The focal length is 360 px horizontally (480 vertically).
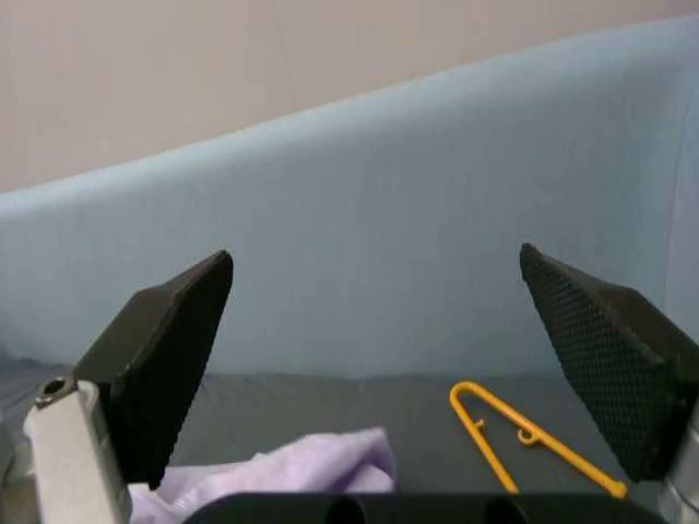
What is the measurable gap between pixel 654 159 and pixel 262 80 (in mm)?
596

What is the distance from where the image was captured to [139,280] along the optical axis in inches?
31.95

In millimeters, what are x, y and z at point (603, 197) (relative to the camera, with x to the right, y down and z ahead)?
(350, -66, 476)

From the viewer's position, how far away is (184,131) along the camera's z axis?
28.44 inches

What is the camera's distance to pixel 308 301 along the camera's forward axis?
66.2cm

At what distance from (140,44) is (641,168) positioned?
849mm

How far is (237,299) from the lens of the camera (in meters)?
0.73

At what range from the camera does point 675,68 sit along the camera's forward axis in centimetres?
42.4

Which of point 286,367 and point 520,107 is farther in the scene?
point 286,367

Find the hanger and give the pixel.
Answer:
[524,439]

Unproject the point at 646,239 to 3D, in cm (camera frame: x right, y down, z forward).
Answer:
(40.2, -2.2, 47.0)

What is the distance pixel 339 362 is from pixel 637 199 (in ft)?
1.63

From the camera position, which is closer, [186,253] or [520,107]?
[520,107]

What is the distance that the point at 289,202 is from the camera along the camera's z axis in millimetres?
621

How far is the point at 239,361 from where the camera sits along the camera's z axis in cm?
77.4

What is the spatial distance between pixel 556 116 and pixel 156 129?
2.413ft

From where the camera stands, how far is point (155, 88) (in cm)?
71.0
